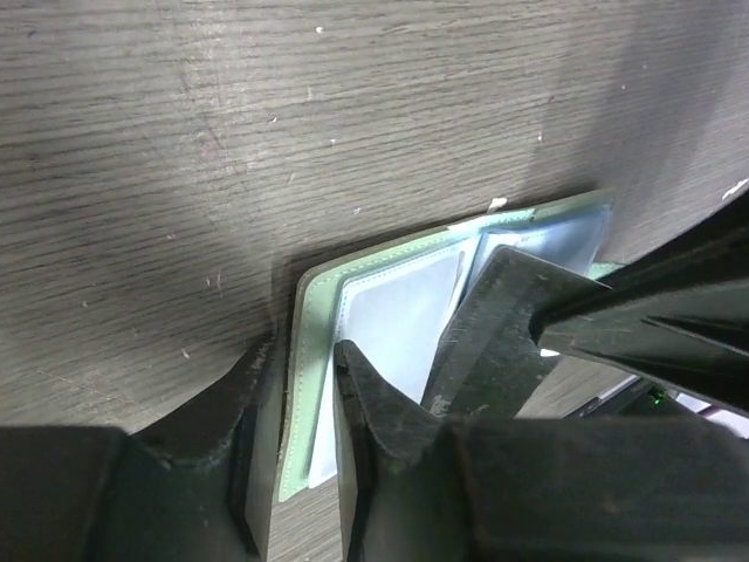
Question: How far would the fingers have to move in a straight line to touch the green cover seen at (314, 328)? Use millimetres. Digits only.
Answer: 7

